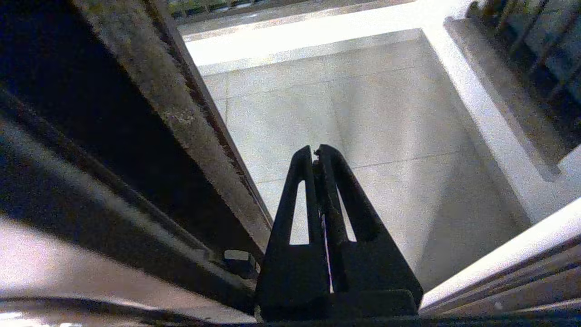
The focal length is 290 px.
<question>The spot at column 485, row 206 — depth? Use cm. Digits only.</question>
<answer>124</answer>
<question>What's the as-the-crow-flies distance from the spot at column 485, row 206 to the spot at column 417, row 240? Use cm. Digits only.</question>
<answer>34</answer>
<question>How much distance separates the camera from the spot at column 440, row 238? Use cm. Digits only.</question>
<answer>121</answer>
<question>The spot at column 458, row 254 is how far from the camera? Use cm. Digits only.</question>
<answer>117</answer>
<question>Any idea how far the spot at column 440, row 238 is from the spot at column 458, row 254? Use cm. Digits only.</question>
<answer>9</answer>
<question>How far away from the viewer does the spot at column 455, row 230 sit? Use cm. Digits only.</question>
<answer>121</answer>
